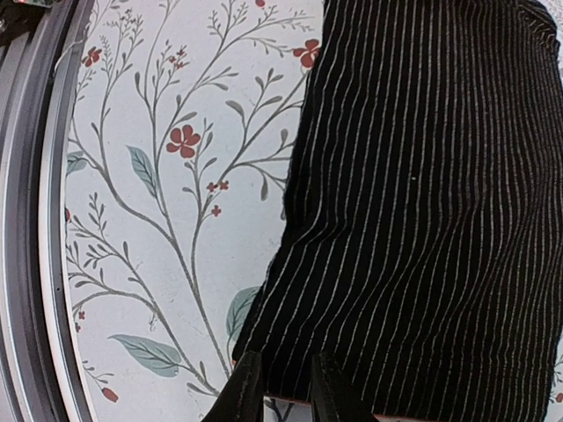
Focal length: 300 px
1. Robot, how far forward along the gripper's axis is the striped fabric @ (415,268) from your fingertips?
approx. 0.028 m
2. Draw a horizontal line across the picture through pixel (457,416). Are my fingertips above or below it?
above
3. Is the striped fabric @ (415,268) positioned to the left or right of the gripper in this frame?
right
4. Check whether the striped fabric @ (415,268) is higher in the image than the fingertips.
yes
